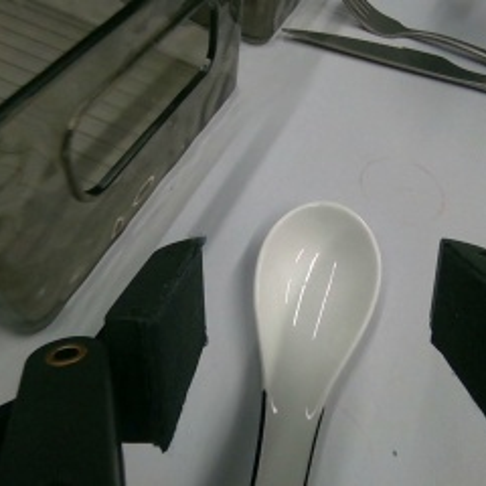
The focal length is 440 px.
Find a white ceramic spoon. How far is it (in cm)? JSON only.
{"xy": [318, 260], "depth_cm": 17.0}
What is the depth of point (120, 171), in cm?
14.2
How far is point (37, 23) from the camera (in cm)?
22.1
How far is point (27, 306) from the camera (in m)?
0.129
